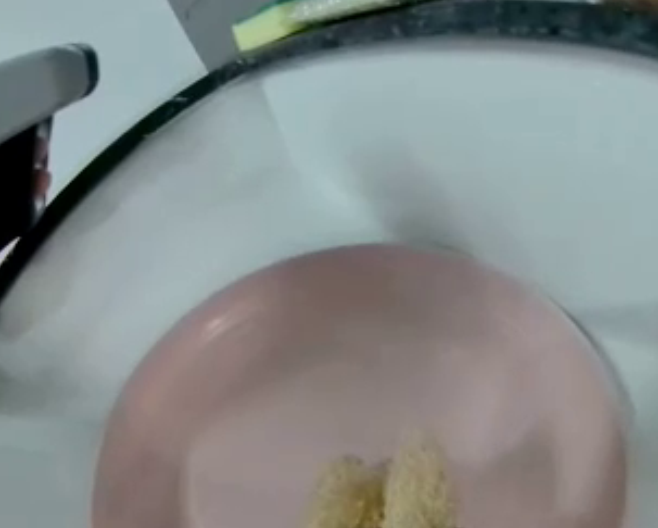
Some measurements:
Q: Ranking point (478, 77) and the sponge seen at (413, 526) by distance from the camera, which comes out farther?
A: point (478, 77)
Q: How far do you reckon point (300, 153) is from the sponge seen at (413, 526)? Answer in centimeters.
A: 27.2
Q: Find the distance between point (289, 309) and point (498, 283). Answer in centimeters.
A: 13.3
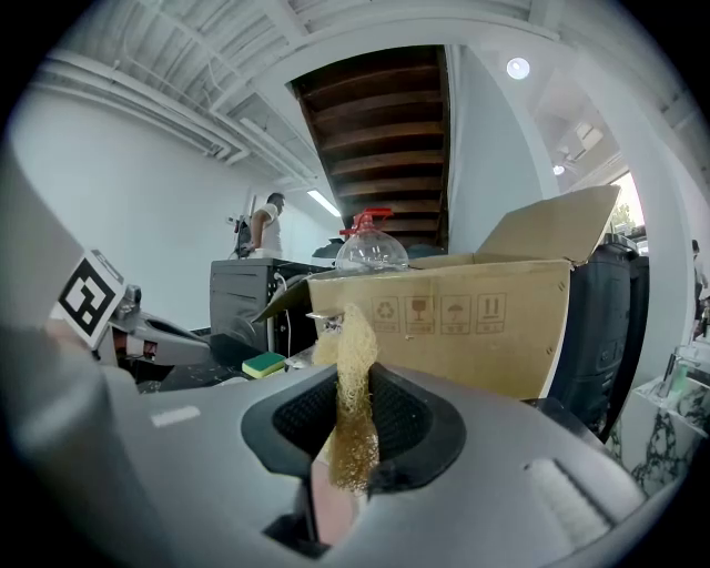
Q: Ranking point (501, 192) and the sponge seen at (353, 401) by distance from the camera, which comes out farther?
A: point (501, 192)
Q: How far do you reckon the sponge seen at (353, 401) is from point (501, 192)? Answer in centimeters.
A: 101.2
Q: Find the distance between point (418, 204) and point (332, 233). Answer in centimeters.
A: 306.3
